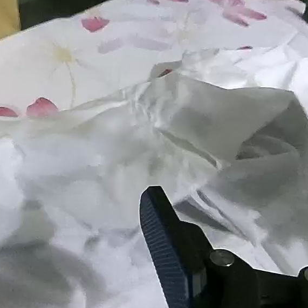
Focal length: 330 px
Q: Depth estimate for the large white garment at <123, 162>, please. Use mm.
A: About 220 mm
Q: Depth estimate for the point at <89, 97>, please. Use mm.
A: About 279 mm
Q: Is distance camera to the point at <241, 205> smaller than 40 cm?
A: Yes
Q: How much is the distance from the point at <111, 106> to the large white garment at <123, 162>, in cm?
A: About 4.8 cm
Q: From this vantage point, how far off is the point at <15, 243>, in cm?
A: About 17.4 cm
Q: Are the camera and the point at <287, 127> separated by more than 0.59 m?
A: No
